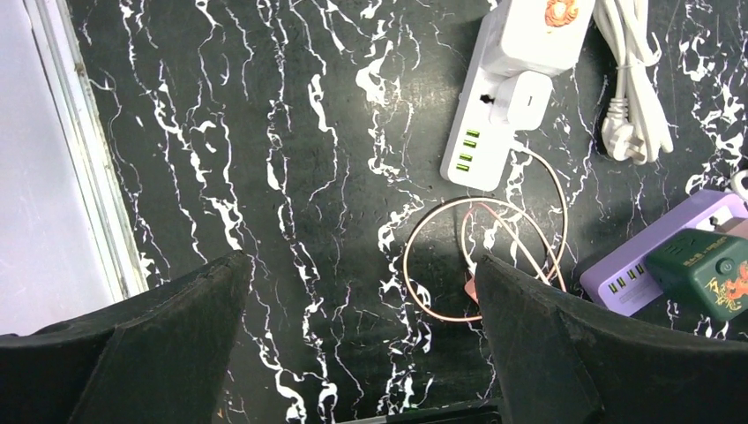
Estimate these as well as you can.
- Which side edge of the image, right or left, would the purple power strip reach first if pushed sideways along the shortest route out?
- Right
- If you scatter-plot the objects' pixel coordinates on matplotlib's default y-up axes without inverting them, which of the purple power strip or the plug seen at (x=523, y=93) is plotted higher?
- The purple power strip
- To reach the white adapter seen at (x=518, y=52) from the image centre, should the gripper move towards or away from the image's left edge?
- Away from
